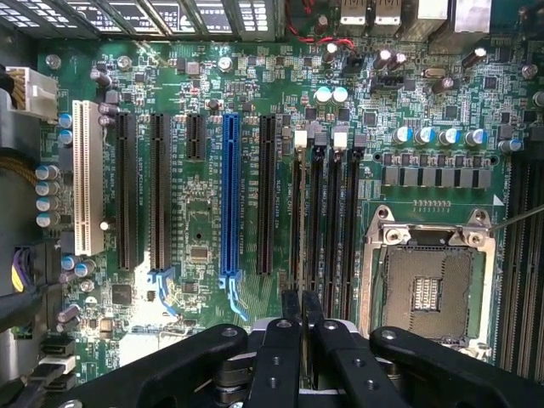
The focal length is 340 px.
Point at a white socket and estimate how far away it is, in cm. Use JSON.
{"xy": [87, 174], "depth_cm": 18.1}
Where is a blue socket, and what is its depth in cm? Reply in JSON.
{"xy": [229, 195], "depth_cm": 18.8}
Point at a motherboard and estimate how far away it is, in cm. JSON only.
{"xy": [204, 229], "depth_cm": 19.7}
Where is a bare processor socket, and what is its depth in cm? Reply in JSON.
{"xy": [429, 285], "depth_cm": 19.4}
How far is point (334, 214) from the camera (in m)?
0.19
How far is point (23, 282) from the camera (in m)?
0.16
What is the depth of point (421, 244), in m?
0.19
